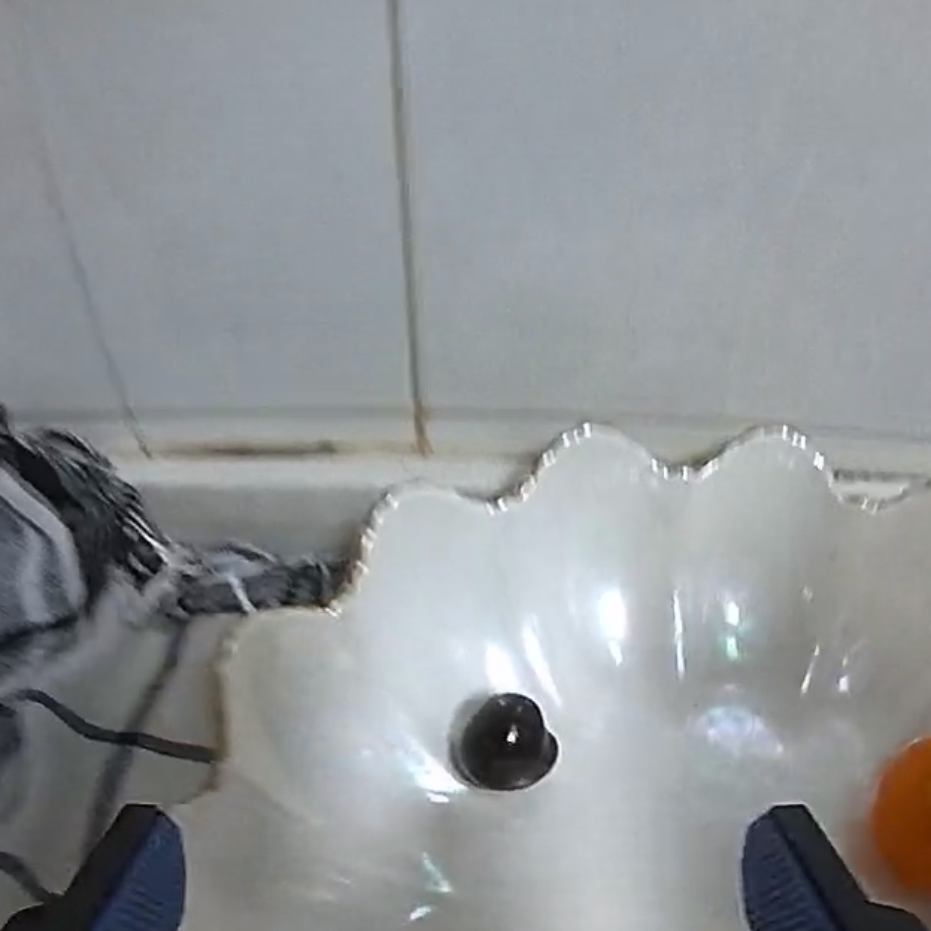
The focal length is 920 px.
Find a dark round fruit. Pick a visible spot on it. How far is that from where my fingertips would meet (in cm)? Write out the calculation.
Where the fingertips would meet: pixel (460, 815), depth ≈ 13.1 cm
Dark round fruit: pixel (505, 743), depth ≈ 25.4 cm
Ahead = object depth - fingertip depth = 25.4 - 13.1 = 12.3 cm
Right of the fingertips ≈ 1.2 cm
Down from the fingertips ≈ 1.2 cm
Total distance = √(ahead² + right² + down²) = √(12.3² + 1.2² + 1.2²) = 12.4 cm
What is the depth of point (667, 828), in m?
0.259
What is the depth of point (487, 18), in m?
0.206
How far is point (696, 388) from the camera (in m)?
0.291
